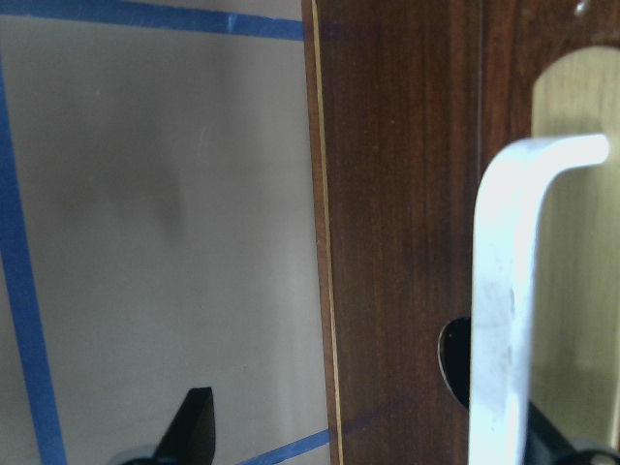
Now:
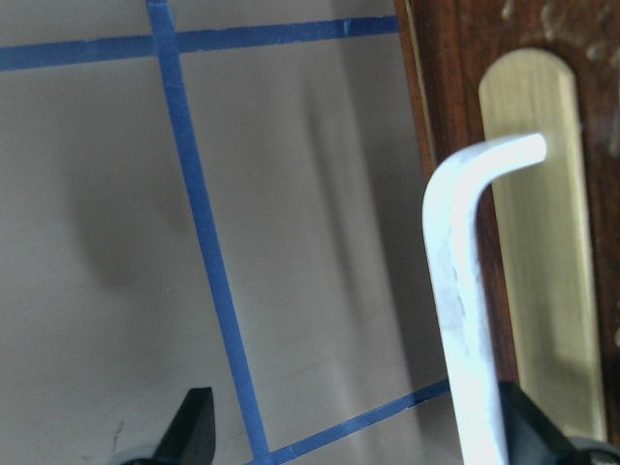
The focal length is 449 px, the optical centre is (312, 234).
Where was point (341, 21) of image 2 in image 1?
[225, 15]
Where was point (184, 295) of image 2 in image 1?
out of view
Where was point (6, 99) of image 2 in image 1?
out of view
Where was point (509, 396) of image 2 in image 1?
on the gripper
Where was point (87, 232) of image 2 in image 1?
out of view
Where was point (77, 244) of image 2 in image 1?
out of view
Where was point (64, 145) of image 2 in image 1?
out of view
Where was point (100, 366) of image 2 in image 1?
out of view
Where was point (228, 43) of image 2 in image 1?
[70, 13]
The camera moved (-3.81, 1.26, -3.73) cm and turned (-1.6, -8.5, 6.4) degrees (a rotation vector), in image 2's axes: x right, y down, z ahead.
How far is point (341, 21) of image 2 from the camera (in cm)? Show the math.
Same point in image 1: (225, 15)
Lens distortion: small
Without the rotation = (225, 15) rotated by (1.6, 8.5, -6.4) degrees = (268, 12)
Disparity in x = 268 - 341 = -73 px
Pixels from centre = 268 - 312 = -44 px
Depth = (focal length · move right - pixels from centre · move ahead) / disparity = (449 · (-3.81) - (-44) · (-3.73)) / (-73) = (-1710.69 - 164.12) / (-73) = -1874.81 / (-73) = 25.7 cm
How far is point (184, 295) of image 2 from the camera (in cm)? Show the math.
Same point in image 1: out of view, so can't triangulate
Depth ≈ 24.1 cm
